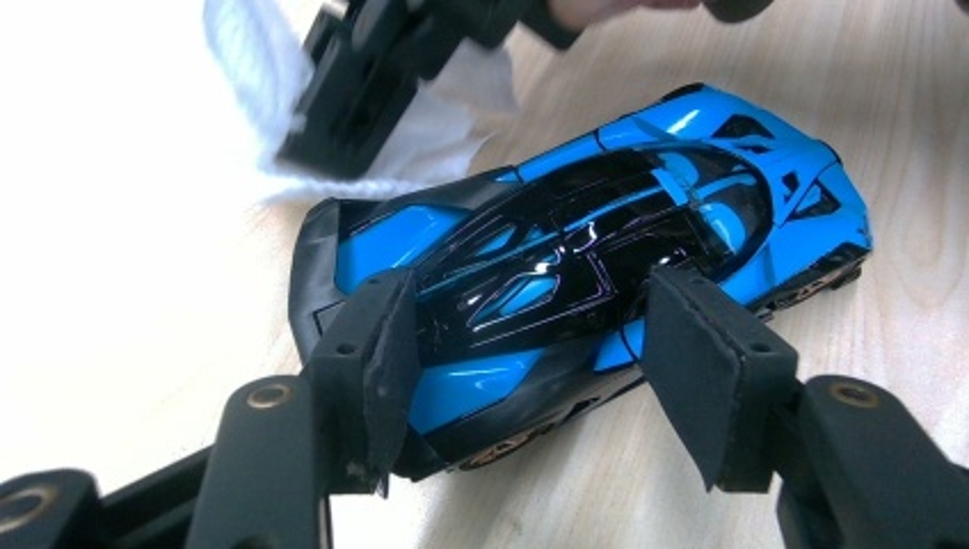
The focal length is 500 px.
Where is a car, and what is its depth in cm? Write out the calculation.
Position in the image: (695, 188)
Opposite edges: (542, 153), (618, 393)
Apparent span = √((618 - 542)² + (393 - 153)²) = 252 px
Actual span ≈ 5.5 cm
Distance from the camera = focal length × actual span / apparent span = 500 × 5.5 / 252 = 10.9 cm
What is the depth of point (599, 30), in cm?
19.7
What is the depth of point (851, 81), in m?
0.178
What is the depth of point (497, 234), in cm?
10.0
